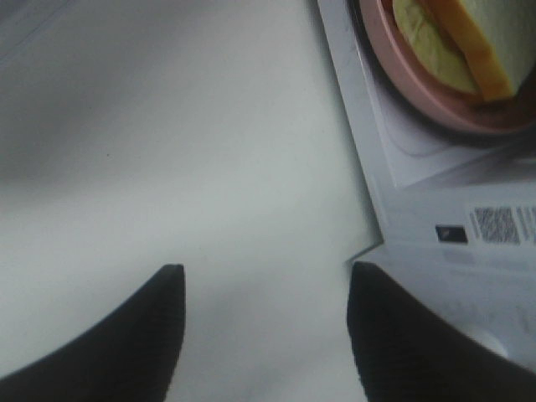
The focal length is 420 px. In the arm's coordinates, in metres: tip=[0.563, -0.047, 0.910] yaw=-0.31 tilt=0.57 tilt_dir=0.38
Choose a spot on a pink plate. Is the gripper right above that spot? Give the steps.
Pink plate: at (447, 106)
Where the gripper would land: (146, 229)
Offset right in the image ≈ 0.179 m
Offset up in the image ≈ 0.083 m
Image right, in the arm's axes = (cos(yaw), sin(yaw)) = (cos(-0.31), sin(-0.31)) = (0.952, -0.305)
Image up, in the arm's axes = (-sin(yaw), cos(yaw)) = (0.305, 0.952)
Move = offset right × image right + offset up × image up = 0.179 × (0.952, -0.305) + 0.083 × (0.305, 0.952) = (0.196, 0.024) m
Goal = tip + move = (0.563, -0.047) + (0.196, 0.024) = (0.759, -0.023) m
Length of the move = √(0.196² + 0.024²) = 0.197 m
Lined up (within 0.02 m)? 0.197 ≥ 0.02, so no
